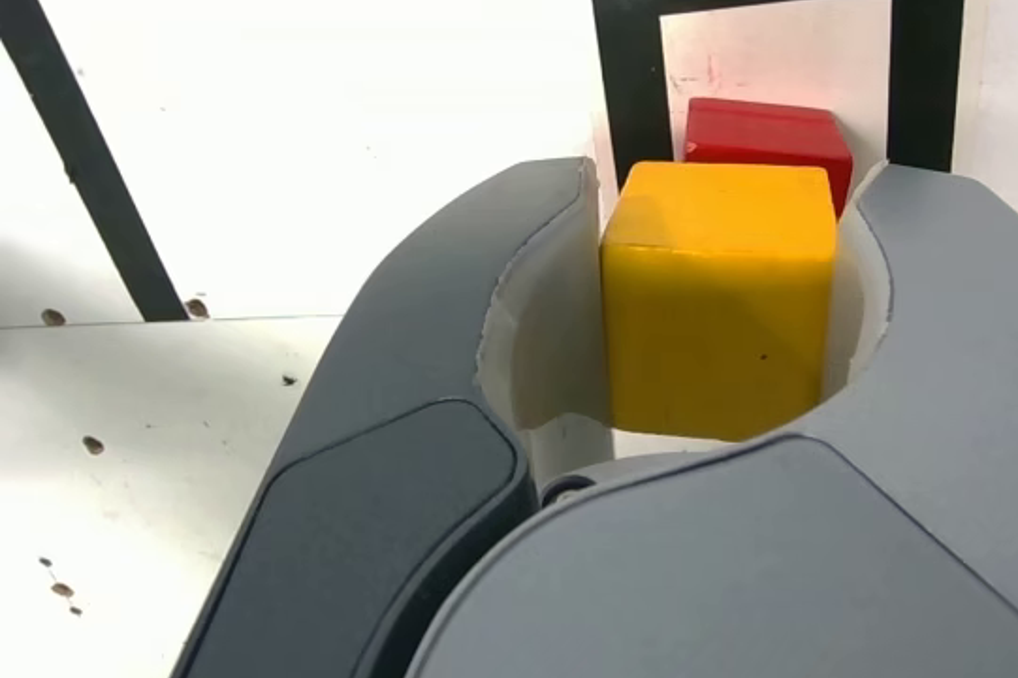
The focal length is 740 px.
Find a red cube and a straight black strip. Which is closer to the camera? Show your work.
Red cube: pixel (766, 130), depth ≈ 18.9 cm
Straight black strip: pixel (66, 129), depth ≈ 24.4 cm
Comparison: 18.9 < 24.4
Closer to the camera: red cube
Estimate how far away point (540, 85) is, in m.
0.22
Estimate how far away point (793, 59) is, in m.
0.20
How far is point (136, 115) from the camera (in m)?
0.24
